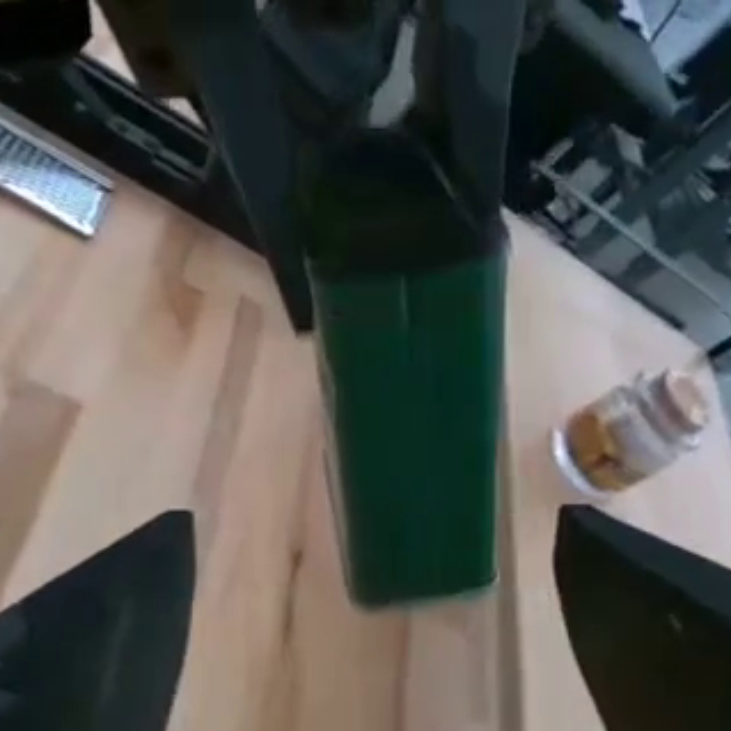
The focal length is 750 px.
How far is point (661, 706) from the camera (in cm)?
8.1
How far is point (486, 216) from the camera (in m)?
0.116
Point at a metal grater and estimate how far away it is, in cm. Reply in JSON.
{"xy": [53, 182], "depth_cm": 46.3}
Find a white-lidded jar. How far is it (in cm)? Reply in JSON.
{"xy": [633, 431], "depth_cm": 31.8}
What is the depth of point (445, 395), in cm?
12.6
